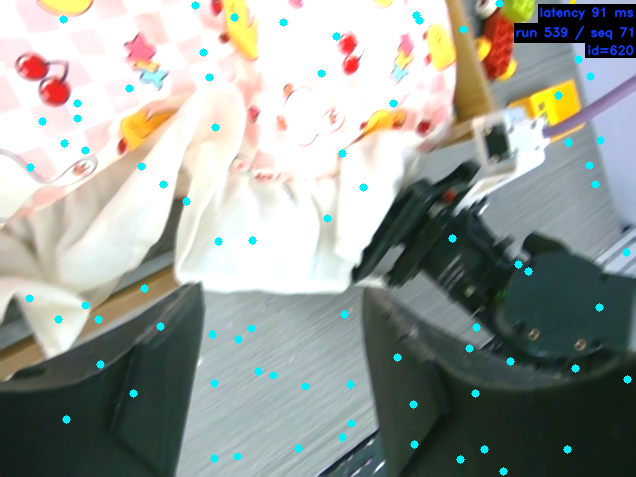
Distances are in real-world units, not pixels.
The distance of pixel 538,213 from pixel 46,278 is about 592 millimetres.
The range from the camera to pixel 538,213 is 601 millimetres.
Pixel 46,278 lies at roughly 193 millimetres from the camera.
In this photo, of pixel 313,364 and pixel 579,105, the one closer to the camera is pixel 313,364.
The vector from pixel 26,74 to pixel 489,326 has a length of 320 millimetres.
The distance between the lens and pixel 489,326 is 321 millimetres.
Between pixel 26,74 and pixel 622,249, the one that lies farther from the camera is pixel 622,249.
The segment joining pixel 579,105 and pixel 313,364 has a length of 568 millimetres.
